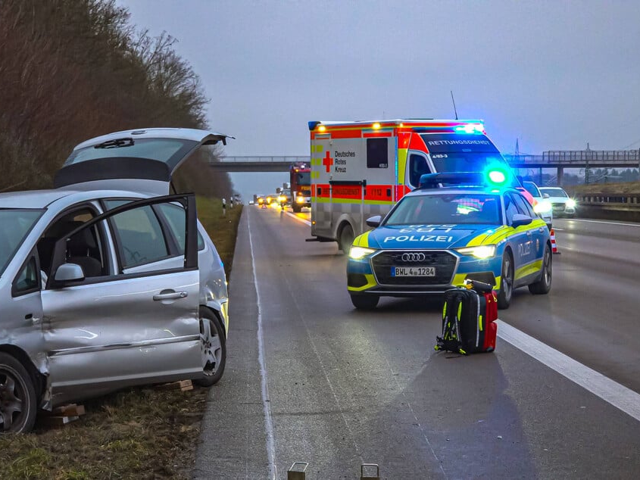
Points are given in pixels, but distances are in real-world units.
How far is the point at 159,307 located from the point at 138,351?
13.6 inches

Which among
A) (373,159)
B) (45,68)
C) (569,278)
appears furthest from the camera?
(45,68)

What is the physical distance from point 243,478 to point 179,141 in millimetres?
5002

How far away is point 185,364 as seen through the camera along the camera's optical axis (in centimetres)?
764

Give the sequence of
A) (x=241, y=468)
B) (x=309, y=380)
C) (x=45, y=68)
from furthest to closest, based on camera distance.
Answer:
(x=45, y=68) > (x=309, y=380) > (x=241, y=468)

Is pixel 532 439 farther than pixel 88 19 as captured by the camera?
No

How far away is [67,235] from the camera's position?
7092 millimetres

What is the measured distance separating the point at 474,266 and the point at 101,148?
4526mm

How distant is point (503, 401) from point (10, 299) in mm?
3468

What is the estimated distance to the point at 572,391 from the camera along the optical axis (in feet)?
26.8

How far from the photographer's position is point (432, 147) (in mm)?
21952

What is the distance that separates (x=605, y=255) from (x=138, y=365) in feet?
57.8

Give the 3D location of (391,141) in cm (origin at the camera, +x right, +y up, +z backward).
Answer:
(145, 197, -2231)

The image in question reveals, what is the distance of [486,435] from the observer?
6799 millimetres

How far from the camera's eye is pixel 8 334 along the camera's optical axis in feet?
21.4

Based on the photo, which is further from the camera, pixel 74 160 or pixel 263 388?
pixel 74 160

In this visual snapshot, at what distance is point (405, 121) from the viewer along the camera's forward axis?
876 inches

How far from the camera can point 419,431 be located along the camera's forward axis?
6.97 metres

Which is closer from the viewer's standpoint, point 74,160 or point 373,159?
point 74,160

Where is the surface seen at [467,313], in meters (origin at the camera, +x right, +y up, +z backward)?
(1.33, -0.66, -9.97)

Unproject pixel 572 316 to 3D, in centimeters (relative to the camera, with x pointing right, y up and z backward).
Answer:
(289, -87, -1271)

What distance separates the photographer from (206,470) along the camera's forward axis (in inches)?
241

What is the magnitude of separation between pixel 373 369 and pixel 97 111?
4387 cm
